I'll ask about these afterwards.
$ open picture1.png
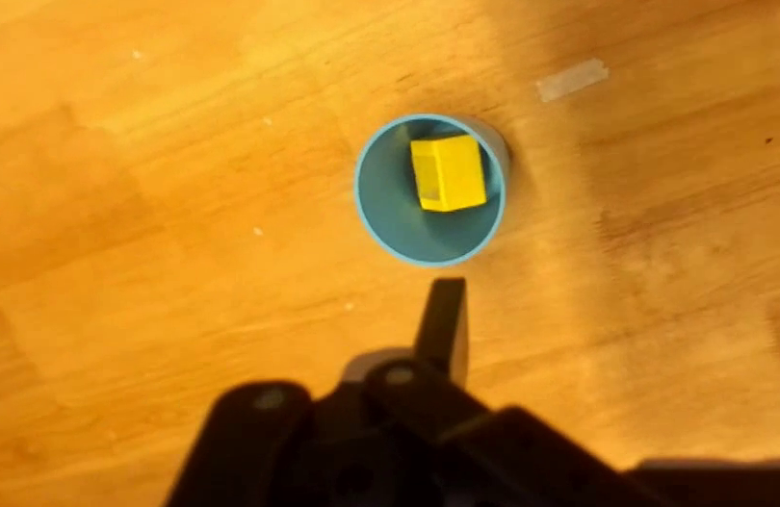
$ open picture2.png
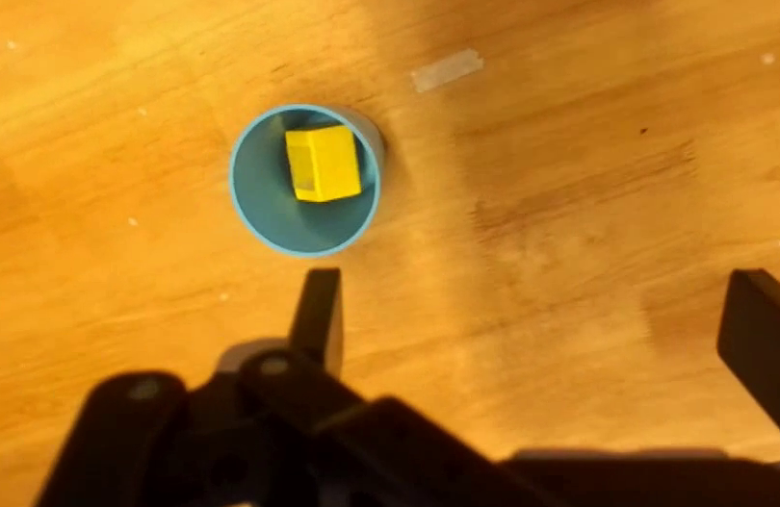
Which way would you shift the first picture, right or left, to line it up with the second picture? left
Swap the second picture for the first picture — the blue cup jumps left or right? right
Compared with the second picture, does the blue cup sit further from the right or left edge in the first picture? left
